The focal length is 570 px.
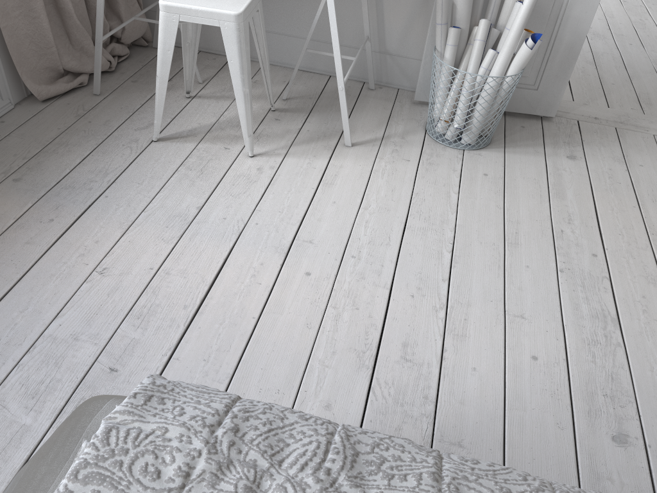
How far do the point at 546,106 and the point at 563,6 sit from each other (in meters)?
0.45

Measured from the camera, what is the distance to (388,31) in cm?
266

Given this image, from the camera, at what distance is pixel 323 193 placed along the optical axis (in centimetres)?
209

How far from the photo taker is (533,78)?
2571 millimetres

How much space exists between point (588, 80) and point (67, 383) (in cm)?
295

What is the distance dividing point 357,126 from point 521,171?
28.1 inches

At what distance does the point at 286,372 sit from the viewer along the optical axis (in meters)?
1.48

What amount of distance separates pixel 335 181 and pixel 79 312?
3.34ft

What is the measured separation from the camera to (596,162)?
2.44 meters

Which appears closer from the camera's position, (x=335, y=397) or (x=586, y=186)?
(x=335, y=397)

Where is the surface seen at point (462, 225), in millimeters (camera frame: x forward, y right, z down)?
(2022, 475, -67)

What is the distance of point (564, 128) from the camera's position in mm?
2658

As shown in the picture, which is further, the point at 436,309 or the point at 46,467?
the point at 436,309

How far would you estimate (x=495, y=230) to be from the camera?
202 cm

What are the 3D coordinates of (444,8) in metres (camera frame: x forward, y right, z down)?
(2.23, 0.46, -0.93)

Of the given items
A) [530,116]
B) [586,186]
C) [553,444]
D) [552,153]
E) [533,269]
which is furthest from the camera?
[530,116]

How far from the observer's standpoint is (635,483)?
134cm

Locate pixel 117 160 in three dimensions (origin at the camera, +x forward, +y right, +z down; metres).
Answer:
(2.13, -0.79, -0.31)

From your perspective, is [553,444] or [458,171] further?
[458,171]

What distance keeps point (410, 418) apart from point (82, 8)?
2.16m

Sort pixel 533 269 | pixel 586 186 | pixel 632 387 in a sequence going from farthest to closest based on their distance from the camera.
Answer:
1. pixel 586 186
2. pixel 533 269
3. pixel 632 387

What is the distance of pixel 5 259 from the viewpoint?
1.69 metres

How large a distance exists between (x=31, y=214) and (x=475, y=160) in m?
1.68
